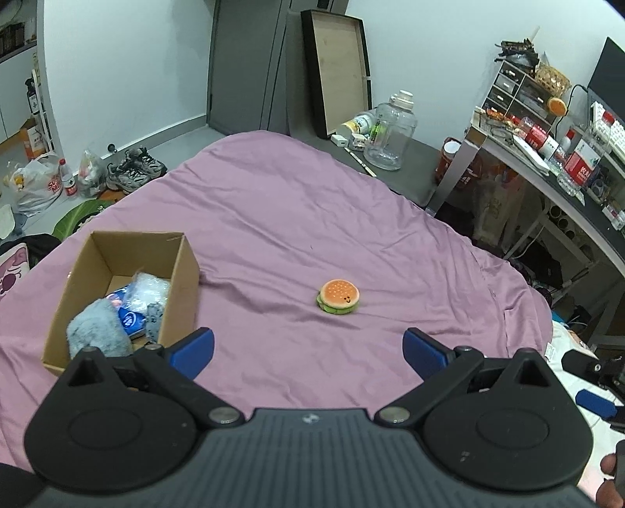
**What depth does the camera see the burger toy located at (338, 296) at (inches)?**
15.4 in.

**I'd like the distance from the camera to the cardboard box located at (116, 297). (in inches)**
12.9 in.

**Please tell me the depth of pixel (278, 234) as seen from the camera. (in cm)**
48.4 cm.

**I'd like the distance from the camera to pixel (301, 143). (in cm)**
67.9 cm.

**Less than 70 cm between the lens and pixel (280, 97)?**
No.

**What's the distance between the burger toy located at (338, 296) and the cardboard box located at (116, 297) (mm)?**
305 mm.

